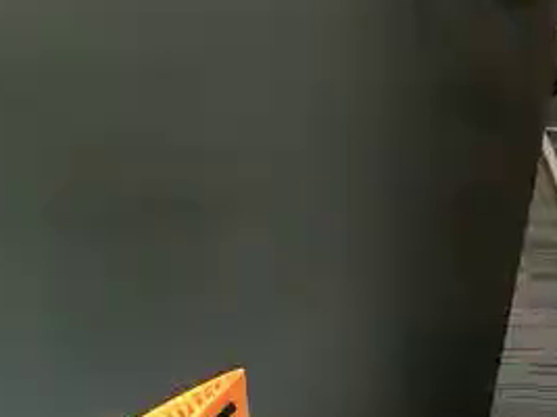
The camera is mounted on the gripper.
> Which is more close to camera, point (284, 113) or point (263, 320)?
point (284, 113)
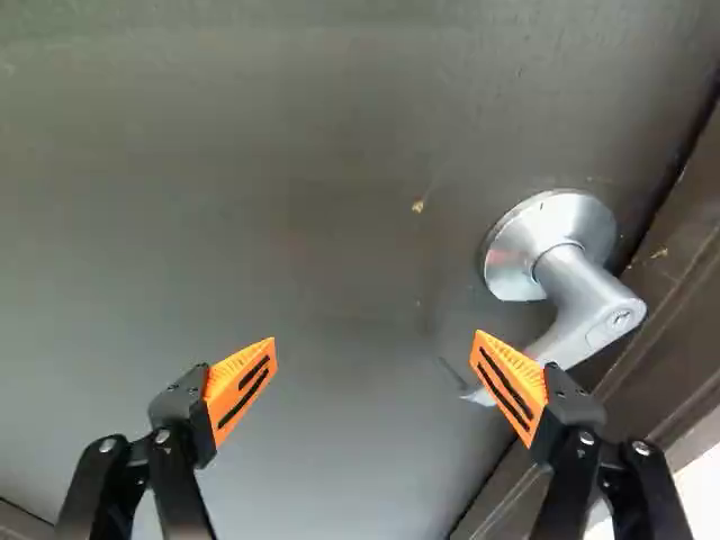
> Which is more close to camera, point (416, 239) or the lever handle at (578, 309)?
the lever handle at (578, 309)
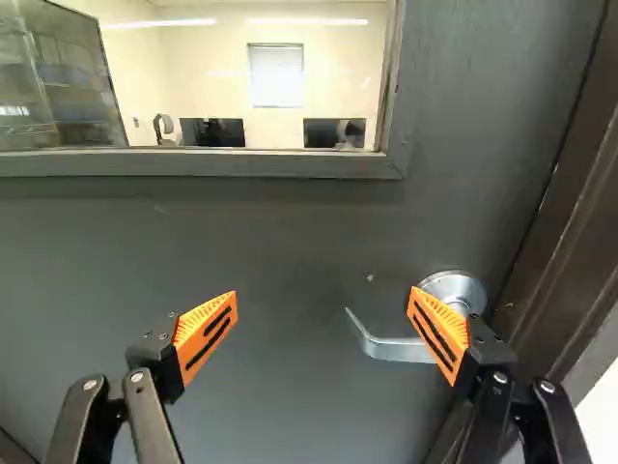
> Which is more close to camera, the round rose at (453, 284) or the lever handle at (390, 346)?
the lever handle
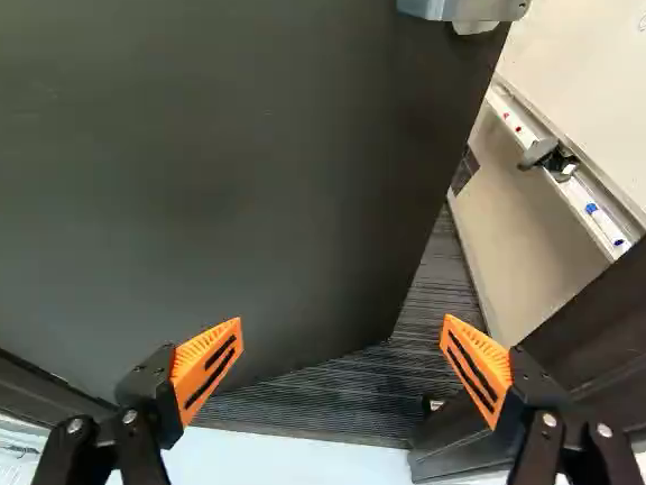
> Which is more close to camera, the dark ridged floor at (349, 391) or point (430, 120)?
point (430, 120)
